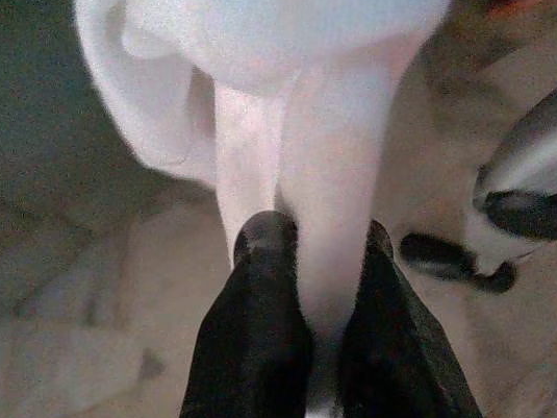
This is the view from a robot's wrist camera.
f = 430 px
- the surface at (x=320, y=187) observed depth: 6 cm
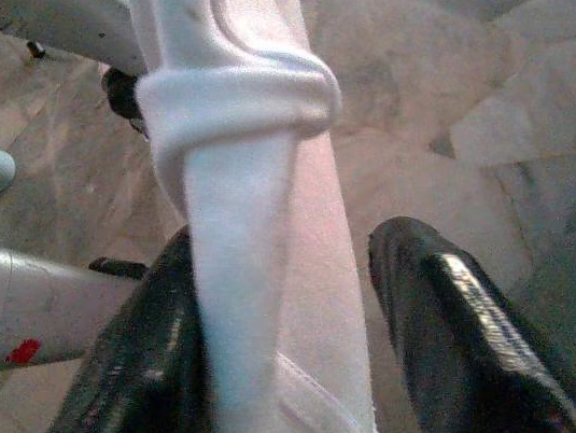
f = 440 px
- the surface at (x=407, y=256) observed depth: 8 cm
